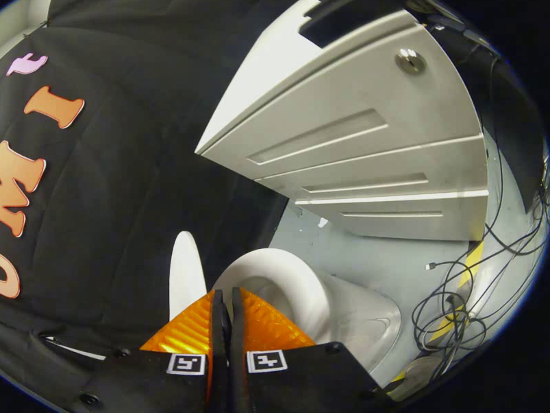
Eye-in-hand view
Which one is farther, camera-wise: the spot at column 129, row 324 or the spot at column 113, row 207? the spot at column 129, row 324
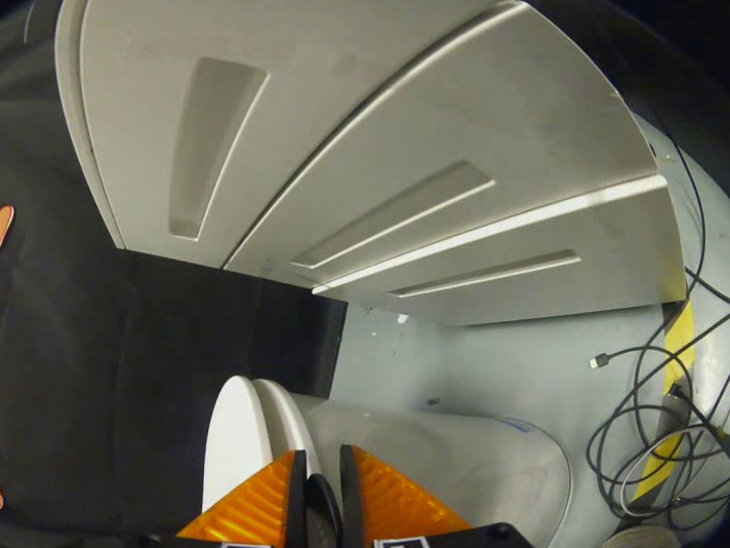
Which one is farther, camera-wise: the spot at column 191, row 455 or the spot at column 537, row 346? the spot at column 191, row 455
